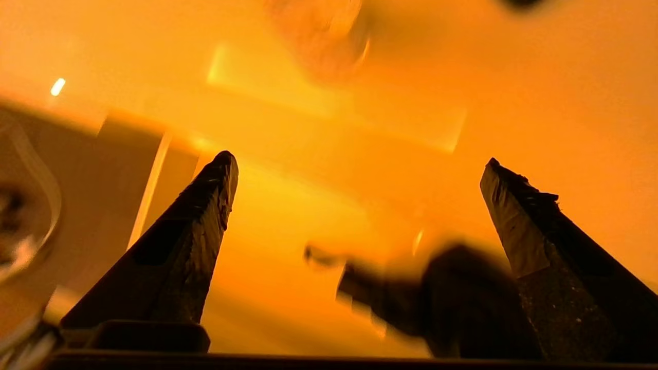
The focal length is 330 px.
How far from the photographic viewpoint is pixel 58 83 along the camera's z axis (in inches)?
14.24

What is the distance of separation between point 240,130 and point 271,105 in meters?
0.04

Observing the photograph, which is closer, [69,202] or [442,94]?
[442,94]

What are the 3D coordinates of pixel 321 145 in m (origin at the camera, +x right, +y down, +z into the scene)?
(-0.009, -0.036, 0.288)

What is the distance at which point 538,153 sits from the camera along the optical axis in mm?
243

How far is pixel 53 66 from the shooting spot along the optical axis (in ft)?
1.19

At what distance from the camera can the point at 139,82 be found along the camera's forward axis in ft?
1.10

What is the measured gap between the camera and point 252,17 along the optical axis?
304 millimetres

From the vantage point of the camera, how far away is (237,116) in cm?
30.6

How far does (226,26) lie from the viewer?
1.020 ft

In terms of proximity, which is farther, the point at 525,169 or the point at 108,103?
the point at 108,103

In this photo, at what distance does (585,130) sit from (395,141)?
0.14m

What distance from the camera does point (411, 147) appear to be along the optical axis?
26.9cm

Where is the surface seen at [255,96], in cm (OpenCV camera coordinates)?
(-6.9, -8.3, 30.2)

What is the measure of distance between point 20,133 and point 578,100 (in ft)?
1.85

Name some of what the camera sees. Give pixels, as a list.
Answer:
- umbrella [442,293]

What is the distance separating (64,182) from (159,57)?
19.7 cm
